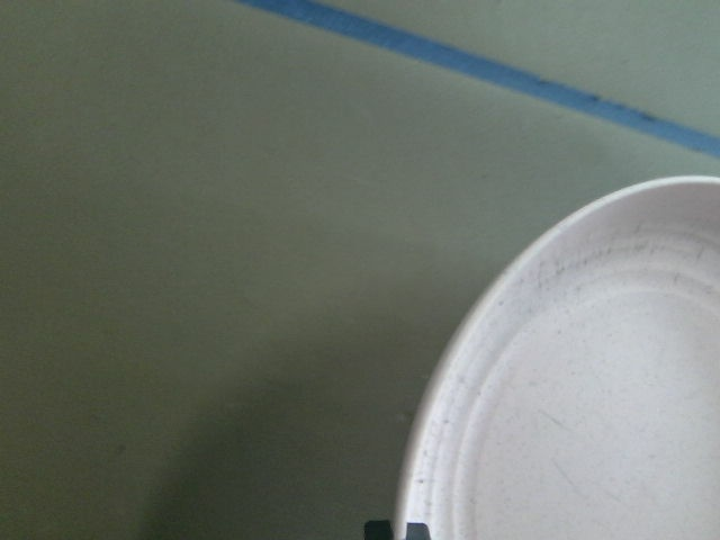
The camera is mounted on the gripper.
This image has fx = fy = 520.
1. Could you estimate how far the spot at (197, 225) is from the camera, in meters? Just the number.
0.212
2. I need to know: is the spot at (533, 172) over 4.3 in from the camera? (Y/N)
Y
